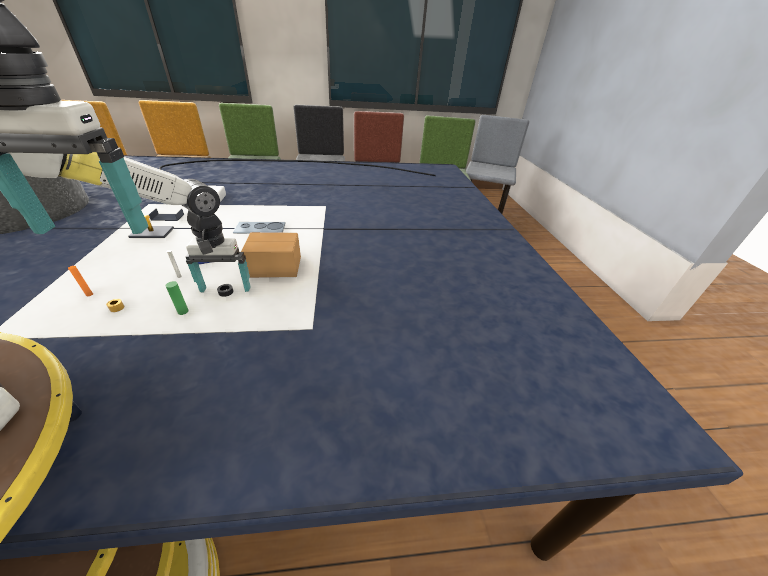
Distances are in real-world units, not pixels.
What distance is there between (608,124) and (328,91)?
250.6 centimetres

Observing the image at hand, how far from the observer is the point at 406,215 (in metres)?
1.40

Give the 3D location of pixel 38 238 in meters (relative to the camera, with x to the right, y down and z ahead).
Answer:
(-1.183, -0.170, 1.087)

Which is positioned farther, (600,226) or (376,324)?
(600,226)

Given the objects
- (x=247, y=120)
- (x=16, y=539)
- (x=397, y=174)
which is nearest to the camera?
(x=16, y=539)

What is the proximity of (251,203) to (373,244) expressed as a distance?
63.5 cm

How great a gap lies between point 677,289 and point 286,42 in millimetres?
3664

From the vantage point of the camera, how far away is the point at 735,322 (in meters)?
2.12

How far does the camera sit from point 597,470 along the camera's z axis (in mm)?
572

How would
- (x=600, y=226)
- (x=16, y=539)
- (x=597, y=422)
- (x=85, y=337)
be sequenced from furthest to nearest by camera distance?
(x=600, y=226), (x=85, y=337), (x=597, y=422), (x=16, y=539)

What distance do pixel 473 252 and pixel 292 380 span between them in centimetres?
79.1

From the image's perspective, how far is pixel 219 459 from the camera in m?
0.55

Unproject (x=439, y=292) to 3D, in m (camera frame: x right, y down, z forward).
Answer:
(0.169, 0.014, 0.968)

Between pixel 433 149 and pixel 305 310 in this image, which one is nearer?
pixel 305 310

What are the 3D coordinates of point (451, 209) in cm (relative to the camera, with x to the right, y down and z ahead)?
(31.5, -36.7, 148.3)

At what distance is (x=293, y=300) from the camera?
2.941 feet

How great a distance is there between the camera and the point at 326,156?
120.13 inches

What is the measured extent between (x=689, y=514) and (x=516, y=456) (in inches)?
48.01

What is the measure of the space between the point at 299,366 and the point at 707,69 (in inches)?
102.08

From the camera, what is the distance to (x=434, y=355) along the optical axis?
0.77m

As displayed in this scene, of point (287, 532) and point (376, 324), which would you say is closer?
point (376, 324)

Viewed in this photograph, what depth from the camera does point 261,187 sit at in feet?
5.16

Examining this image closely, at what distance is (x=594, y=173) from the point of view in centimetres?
252.9
